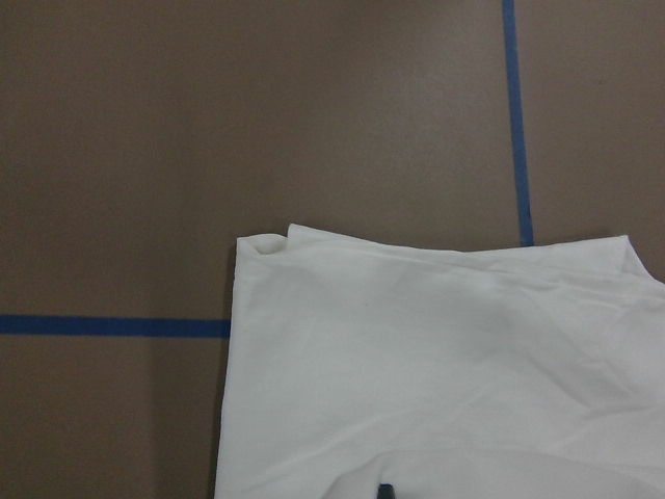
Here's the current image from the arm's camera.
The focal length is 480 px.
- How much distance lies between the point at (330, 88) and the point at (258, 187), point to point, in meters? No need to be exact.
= 0.08
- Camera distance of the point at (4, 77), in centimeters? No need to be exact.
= 27
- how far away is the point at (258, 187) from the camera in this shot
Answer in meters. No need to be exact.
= 0.28
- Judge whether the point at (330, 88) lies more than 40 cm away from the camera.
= no
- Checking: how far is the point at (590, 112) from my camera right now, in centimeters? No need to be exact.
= 33
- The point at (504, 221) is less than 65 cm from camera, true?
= yes
